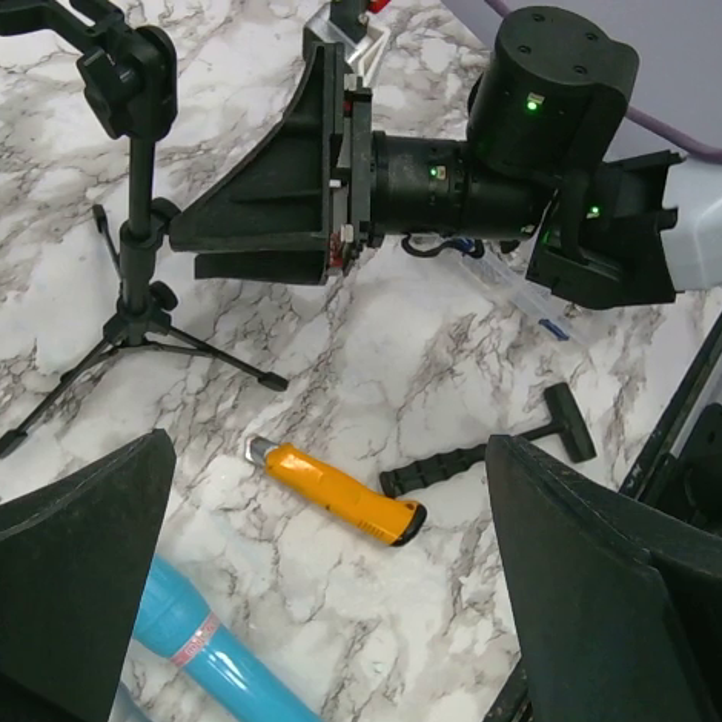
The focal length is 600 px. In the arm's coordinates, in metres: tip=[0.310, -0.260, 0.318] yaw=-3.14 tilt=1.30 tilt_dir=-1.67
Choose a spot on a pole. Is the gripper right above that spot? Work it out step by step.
Pole: pixel (140, 200)
Where the gripper would land: (205, 569)
Offset right in the image: about -0.064 m
Offset up in the image: about 0.140 m
Image right, in the arm's axes = (cos(yaw), sin(yaw)) = (cos(-3.14), sin(-3.14)) = (-1.000, -0.002)
Image up, in the arm's axes = (-sin(yaw), cos(yaw)) = (0.002, -1.000)
Move = offset right * image right + offset up * image up = -0.064 * (-1.000, -0.002) + 0.140 * (0.002, -1.000) = (0.064, -0.140) m
Goal = tip + move = (0.310, -0.260) + (0.064, -0.140) = (0.374, -0.400) m
Distance to move = sqrt(0.064^2 + (-0.140)^2) = 0.154 m
Lined up (within 0.02 m)? 0.154 >= 0.02, so no
